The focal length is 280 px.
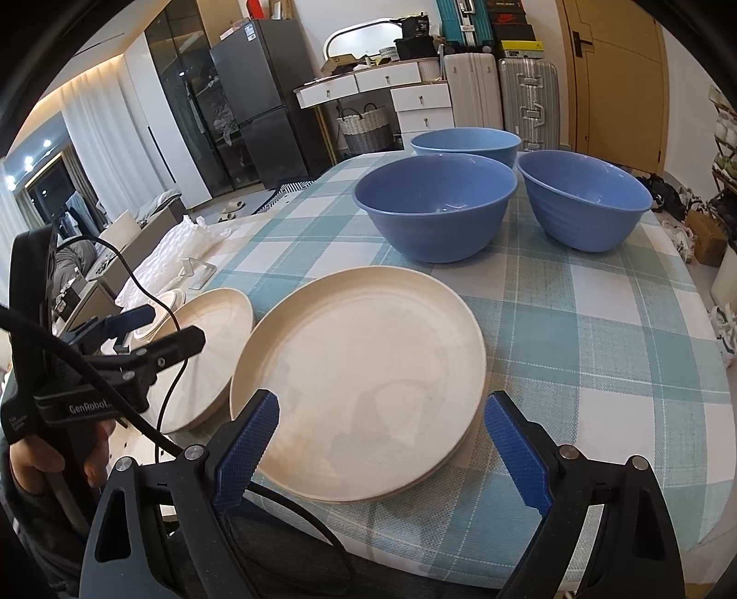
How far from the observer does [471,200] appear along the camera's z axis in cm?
32.7

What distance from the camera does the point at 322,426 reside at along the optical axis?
0.204 meters

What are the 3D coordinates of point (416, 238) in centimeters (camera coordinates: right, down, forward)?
(3.3, -7.3, 25.3)

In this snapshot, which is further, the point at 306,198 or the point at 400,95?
the point at 400,95

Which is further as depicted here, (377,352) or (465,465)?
(377,352)

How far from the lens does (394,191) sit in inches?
13.14

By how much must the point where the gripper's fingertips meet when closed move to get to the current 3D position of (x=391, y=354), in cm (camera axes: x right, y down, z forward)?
(0.8, -0.7, 10.5)

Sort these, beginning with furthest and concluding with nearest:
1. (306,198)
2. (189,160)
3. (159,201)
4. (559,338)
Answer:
(189,160), (159,201), (306,198), (559,338)

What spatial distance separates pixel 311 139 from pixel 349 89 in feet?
1.941

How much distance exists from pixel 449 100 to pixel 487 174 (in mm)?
1615

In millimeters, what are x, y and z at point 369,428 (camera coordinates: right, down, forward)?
(-8, 81, 195)

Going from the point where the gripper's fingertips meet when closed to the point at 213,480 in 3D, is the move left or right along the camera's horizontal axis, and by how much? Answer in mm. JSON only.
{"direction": "left", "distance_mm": 48}

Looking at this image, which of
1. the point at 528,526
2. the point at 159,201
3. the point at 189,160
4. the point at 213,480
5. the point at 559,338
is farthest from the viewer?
the point at 189,160

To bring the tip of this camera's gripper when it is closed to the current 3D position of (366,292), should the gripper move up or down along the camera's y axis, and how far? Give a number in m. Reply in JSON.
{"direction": "up", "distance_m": 0.062}

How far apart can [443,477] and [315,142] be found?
7.954ft

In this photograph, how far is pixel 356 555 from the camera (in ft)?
0.477

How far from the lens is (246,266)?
41.5 cm

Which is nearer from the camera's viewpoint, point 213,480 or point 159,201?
point 213,480

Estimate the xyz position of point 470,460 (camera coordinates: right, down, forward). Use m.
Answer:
(0.062, 0.099, 0.173)

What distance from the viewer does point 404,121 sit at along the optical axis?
156.6cm

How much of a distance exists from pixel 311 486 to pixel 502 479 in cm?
13.0

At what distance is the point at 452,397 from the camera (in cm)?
19.0

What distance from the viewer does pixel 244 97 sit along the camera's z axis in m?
1.546

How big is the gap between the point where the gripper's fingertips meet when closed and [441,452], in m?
0.067

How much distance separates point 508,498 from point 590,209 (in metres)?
0.257

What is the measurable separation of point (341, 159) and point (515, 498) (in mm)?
2563

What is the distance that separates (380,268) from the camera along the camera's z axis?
26.8cm
